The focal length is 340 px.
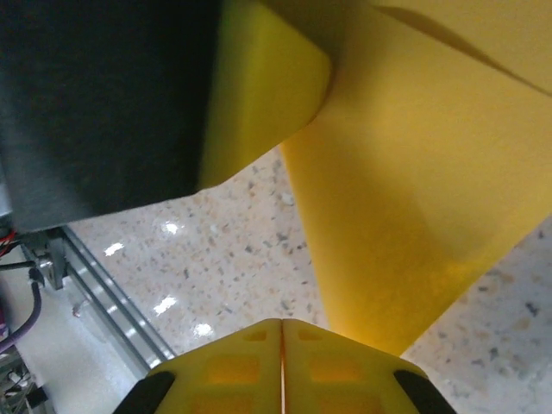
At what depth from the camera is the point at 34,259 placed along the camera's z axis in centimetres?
31.5

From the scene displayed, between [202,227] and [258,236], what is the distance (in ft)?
0.102

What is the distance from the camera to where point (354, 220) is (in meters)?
0.088

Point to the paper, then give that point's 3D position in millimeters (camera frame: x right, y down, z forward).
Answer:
(414,198), at (31, -3, 76)

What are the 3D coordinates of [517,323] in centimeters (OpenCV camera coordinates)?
(5.1, 2.4, 7.1)

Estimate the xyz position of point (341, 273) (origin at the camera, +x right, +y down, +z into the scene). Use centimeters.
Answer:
(1.8, 1.8, 9.4)

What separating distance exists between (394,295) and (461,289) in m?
0.015

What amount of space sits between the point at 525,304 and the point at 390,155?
4.1 centimetres

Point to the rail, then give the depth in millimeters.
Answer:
(95, 285), 248 millimeters

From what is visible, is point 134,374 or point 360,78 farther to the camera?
point 134,374

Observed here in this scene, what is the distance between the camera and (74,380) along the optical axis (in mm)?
399

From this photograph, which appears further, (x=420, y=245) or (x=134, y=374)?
(x=134, y=374)

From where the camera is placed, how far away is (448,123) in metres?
0.068

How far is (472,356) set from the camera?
79 millimetres

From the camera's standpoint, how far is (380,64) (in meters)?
0.073

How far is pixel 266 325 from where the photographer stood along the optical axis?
0.084 m

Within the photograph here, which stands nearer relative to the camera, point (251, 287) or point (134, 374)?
point (251, 287)

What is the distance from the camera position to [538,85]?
58mm

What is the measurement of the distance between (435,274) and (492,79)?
42 mm
